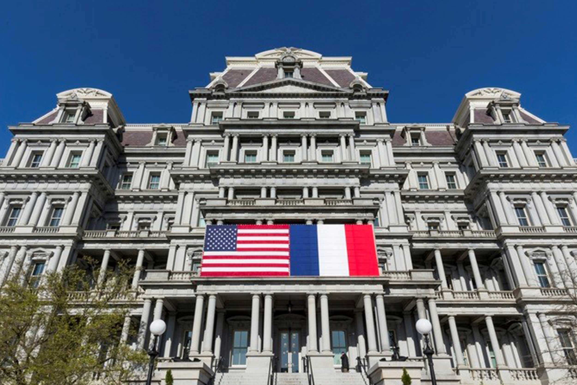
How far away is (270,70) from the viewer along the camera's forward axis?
41.9 m

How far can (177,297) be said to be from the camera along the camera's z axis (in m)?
24.5

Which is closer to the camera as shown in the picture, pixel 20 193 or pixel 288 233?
pixel 288 233

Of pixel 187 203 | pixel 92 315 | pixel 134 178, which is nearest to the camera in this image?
pixel 92 315

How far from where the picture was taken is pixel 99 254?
3134 centimetres

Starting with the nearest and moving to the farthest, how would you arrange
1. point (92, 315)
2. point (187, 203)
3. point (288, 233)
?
point (92, 315)
point (288, 233)
point (187, 203)

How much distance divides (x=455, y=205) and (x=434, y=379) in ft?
86.1

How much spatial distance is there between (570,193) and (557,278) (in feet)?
27.7

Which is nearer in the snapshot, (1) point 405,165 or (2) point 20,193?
(2) point 20,193

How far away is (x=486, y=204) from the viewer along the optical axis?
107ft

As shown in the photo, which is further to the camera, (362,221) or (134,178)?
(134,178)

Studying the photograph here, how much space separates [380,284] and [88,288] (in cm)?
1888

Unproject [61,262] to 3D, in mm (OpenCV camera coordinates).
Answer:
(-17150, 5284, 28734)

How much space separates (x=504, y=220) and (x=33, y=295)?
106ft

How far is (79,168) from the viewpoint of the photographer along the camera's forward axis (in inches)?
1293

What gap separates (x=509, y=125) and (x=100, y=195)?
38.0 meters

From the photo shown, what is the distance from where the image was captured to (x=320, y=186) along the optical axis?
30688mm

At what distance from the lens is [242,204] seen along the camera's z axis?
28.5 metres

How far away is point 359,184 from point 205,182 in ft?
42.0

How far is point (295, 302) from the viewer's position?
2533 cm

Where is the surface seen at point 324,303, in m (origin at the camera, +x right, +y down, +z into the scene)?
(2.15, 6.67, 22.89)

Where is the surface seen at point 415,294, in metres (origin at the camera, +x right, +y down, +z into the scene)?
(8.00, 6.42, 24.00)

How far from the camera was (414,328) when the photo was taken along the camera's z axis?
2577cm
